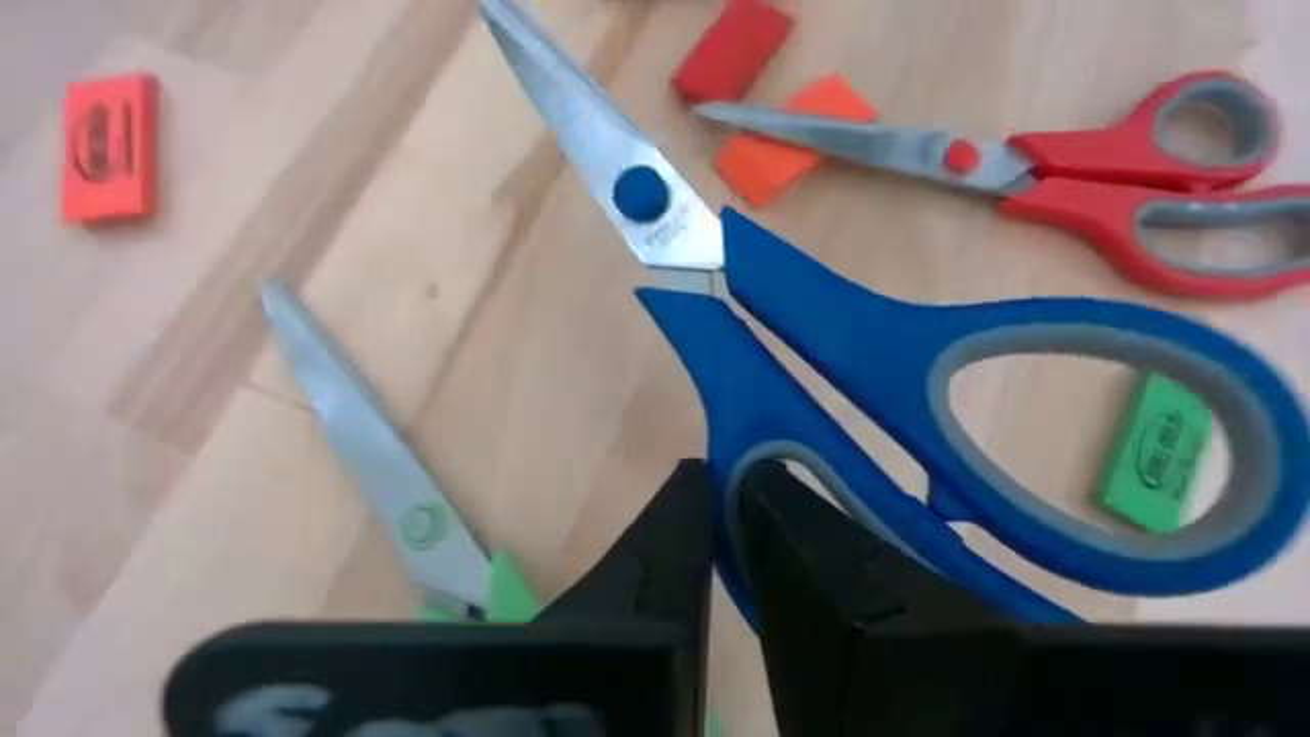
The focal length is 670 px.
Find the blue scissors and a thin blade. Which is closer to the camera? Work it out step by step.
Blue scissors: pixel (889, 347), depth: about 9.6 cm
Thin blade: pixel (897, 150), depth: about 19.1 cm
Depths: 9.6 < 19.1
Closer: blue scissors
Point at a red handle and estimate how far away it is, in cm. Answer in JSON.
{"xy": [1116, 154], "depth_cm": 19.6}
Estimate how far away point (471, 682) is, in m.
0.035
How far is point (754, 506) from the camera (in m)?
0.090
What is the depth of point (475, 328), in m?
0.178
